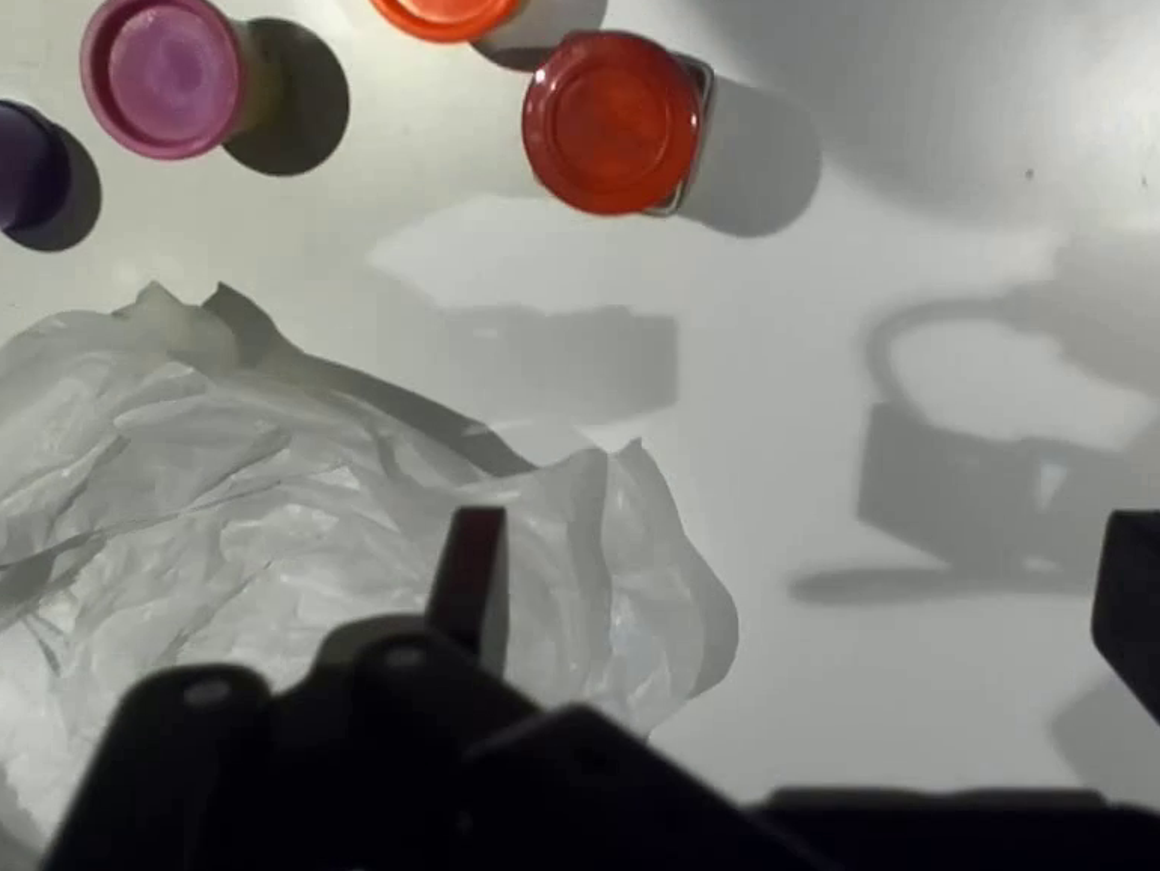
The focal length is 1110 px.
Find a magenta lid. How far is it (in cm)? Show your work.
Position in the image: (161, 67)
Opposite edges: (82, 71), (246, 71)
Size in pixels = 246 - 82 = 164 px
Real size ≈ 5.0 cm
Distance = focal length × real size / size in pixels = 1110 × 5.0 / 164 = 33.8 cm
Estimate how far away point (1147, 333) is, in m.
0.367
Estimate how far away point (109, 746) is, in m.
0.100
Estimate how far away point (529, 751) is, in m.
0.093
